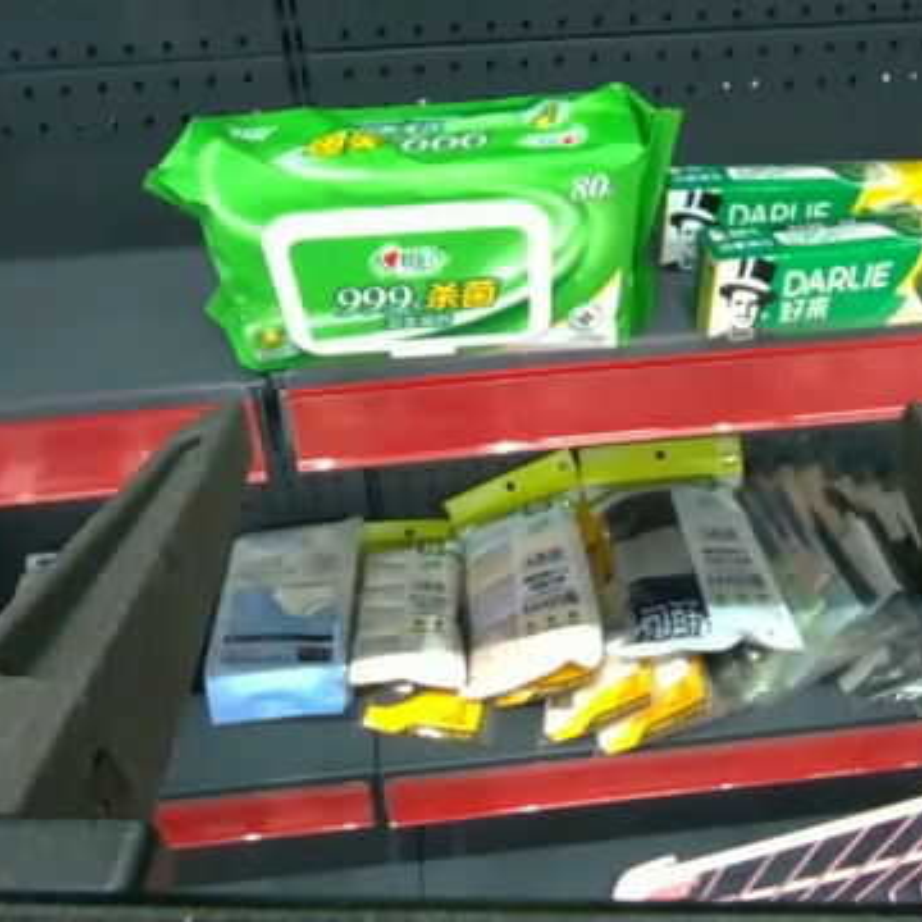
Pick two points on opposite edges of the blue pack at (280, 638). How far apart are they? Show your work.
Actual size ≈ 18.4 cm
Edge pixels: (275, 717), (289, 528)
Apparent size = √((289 - 275)² + (717 - 528)²) = 190 px
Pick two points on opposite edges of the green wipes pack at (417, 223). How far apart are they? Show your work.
Actual size ≈ 10.9 cm
Edge pixels: (409, 109), (428, 354)
Apparent size = √((428 - 409)² + (354 - 109)²) = 246 px
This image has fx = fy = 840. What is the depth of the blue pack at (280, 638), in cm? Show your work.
Depth = focal length · actual size / apparent size = 840 · 18.4 / 190 = 81.3 cm
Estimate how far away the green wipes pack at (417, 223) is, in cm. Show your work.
Depth = focal length · actual size / apparent size = 840 · 10.9 / 246 = 37.2 cm
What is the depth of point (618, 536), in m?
0.862
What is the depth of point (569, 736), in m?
0.828
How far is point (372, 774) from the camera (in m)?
0.758
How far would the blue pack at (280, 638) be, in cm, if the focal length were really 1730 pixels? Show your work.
Depth = focal length · actual size / apparent size = 1730 · 18.4 / 190 = 167.5 cm
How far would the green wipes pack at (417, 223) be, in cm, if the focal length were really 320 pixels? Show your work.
Depth = focal length · actual size / apparent size = 320 · 10.9 / 246 = 14.2 cm
